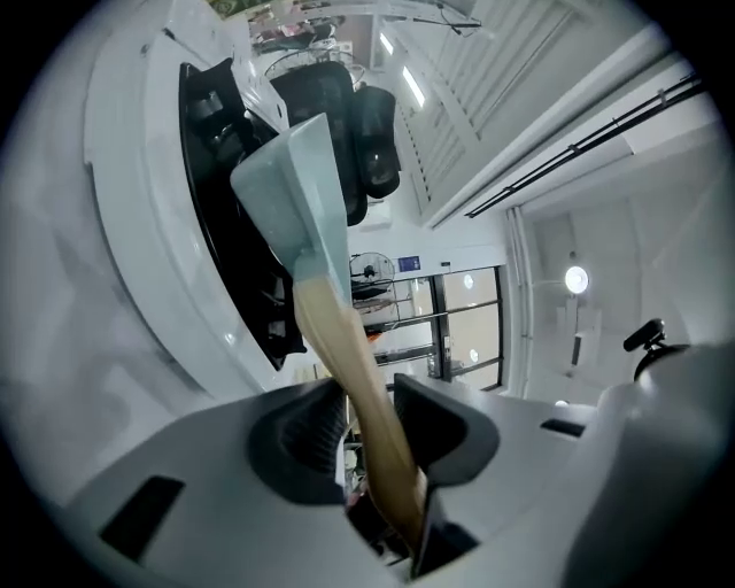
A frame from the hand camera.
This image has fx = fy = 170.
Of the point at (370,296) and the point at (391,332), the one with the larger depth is the point at (391,332).
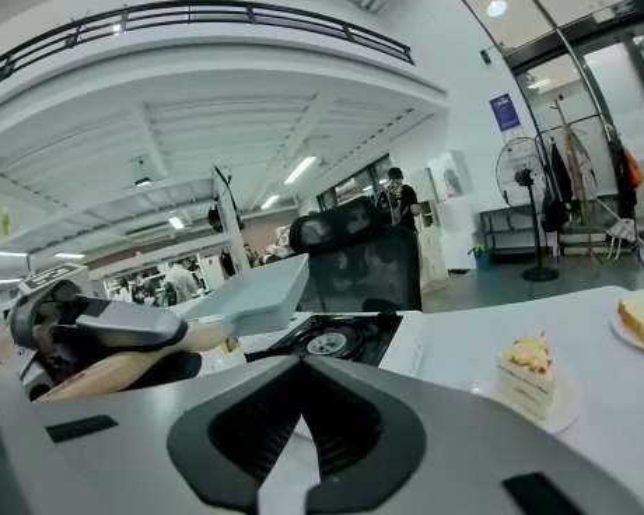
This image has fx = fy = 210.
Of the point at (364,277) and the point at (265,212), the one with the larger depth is the point at (265,212).
